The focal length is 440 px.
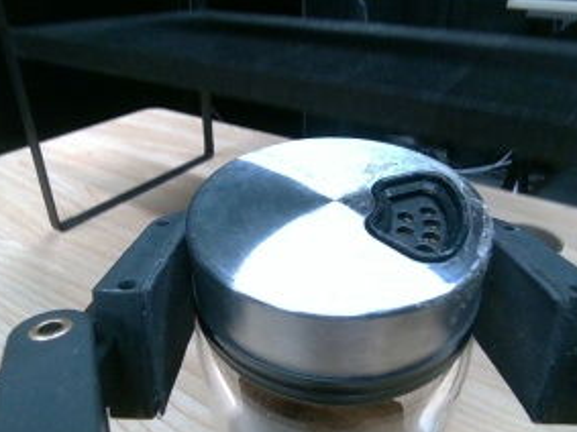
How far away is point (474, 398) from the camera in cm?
20.1

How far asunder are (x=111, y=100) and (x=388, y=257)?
4.570 feet

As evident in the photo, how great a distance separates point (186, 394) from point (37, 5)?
1.154 metres

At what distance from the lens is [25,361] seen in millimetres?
60

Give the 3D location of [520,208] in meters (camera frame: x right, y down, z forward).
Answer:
(0.186, -0.006, 0.352)

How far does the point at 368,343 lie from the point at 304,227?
2.5cm

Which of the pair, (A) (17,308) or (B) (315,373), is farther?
(A) (17,308)

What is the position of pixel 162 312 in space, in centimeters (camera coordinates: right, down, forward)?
(-2.2, 1.7, 7.6)

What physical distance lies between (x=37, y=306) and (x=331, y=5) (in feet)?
4.925

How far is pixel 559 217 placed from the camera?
1.120ft

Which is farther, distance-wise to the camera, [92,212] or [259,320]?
[92,212]

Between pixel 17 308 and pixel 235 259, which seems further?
pixel 17 308

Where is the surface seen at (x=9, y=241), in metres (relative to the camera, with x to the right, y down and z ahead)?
(-0.197, 0.018, 0.311)

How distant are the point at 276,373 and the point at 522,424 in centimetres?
16.6

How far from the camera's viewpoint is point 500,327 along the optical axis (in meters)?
0.085

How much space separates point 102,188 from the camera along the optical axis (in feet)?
1.241

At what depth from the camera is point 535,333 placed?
0.074m

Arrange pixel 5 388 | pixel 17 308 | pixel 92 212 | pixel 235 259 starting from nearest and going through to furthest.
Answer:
pixel 5 388, pixel 235 259, pixel 17 308, pixel 92 212

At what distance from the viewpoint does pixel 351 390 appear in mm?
74

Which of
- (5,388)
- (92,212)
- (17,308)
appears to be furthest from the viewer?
(92,212)

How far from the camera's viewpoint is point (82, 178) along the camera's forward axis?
1.304 feet

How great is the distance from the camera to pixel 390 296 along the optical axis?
0.070 m

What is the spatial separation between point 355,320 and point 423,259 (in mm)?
17
